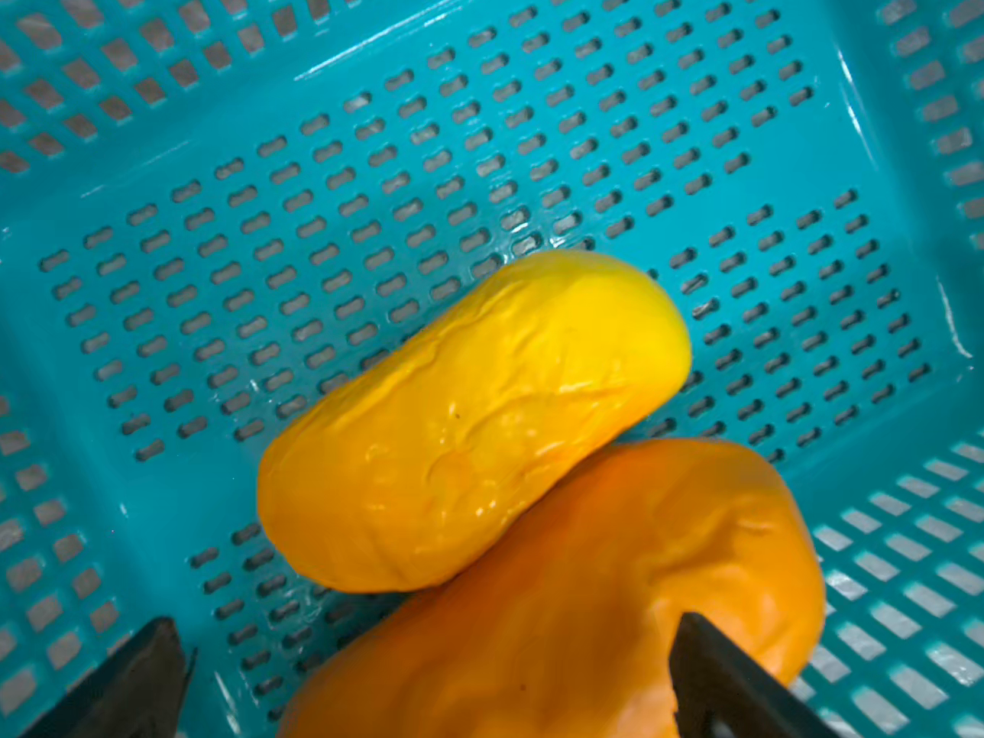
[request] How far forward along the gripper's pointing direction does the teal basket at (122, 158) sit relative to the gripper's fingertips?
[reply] Still 0.102 m.
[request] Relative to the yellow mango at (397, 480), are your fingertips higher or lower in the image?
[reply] In the image, the fingertips appear lower than the yellow mango at (397, 480).
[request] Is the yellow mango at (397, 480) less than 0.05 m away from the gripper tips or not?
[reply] yes
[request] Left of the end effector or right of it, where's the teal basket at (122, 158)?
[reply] Left, as far as I can tell.
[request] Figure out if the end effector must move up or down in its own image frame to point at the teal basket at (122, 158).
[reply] Looks like up.
